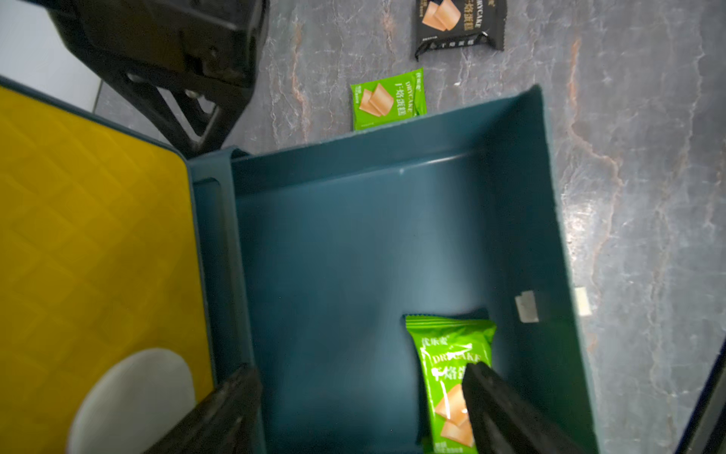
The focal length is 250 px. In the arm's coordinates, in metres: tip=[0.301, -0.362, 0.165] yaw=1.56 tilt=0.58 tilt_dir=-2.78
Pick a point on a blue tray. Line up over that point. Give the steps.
Blue tray: at (366, 227)
Going straight down, the gripper lands at: (388, 315)
Offset right in the image ≈ -0.015 m
Offset up in the image ≈ 0.057 m
Image right, in the arm's axes = (cos(yaw), sin(yaw)) = (cos(1.56), sin(1.56)) = (0.011, 1.000)
Image up, in the arm's axes = (-sin(yaw), cos(yaw)) = (-1.000, 0.011)
Move = offset right * image right + offset up * image up = -0.015 * (0.011, 1.000) + 0.057 * (-1.000, 0.011) = (-0.057, -0.014) m
Goal = tip + move = (0.301, -0.362) + (-0.057, -0.014) = (0.244, -0.376) m
Length of the move = sqrt((-0.057)^2 + (-0.014)^2) = 0.059 m
Lined up to begin with (within 0.02 m)? 0.059 >= 0.02, so no
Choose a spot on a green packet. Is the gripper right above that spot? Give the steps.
Green packet: at (389, 100)
Going straight down, the gripper lands at: (388, 315)
Offset right in the image ≈ -0.005 m
Offset up in the image ≈ 0.175 m
Image right, in the arm's axes = (cos(yaw), sin(yaw)) = (cos(1.56), sin(1.56)) = (0.011, 1.000)
Image up, in the arm's axes = (-sin(yaw), cos(yaw)) = (-1.000, 0.011)
Move = offset right * image right + offset up * image up = -0.005 * (0.011, 1.000) + 0.175 * (-1.000, 0.011) = (-0.175, -0.003) m
Goal = tip + move = (0.301, -0.362) + (-0.175, -0.003) = (0.126, -0.365) m
Length of the move = sqrt((-0.175)^2 + (-0.003)^2) = 0.175 m
Lined up (within 0.02 m)? 0.175 >= 0.02, so no
